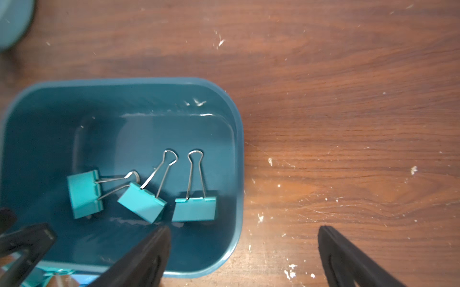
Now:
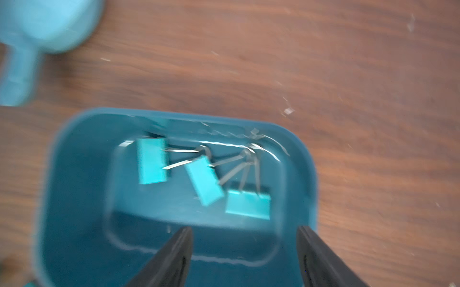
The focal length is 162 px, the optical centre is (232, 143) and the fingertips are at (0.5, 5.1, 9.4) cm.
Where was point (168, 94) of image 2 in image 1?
[108, 59]
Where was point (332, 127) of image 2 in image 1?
[265, 45]
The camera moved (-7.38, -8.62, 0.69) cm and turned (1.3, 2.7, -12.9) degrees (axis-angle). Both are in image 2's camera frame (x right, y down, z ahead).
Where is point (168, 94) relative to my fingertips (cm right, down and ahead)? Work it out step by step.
In image 1: (108, 59)
Lens distortion: small
Corrected for the turn = (108, 59) rotated by (-1.3, -2.7, 12.9) degrees = (120, 34)
Disparity in y = 34 - 94 = -60 px
Pixels from centre = 34 - 143 = -109 px
Depth = (focal length · move down - pixels from centre · move ahead) / disparity = (162 · (-8.62) - (-109) · 0.69) / (-60) = (-1396.44 - (-75.21)) / (-60) = -1321.23 / (-60) = 22.0 cm
Right of the camera ≈ -8.8 cm
Down from the camera ≈ -6.3 cm
From the fingertips = (right, down, depth) - fingertips = (-8.8, -6.3, 22.0) - (0.5, 5.1, 9.4) = (-9.3, -11.4, 12.6) cm
Between the fingers? no
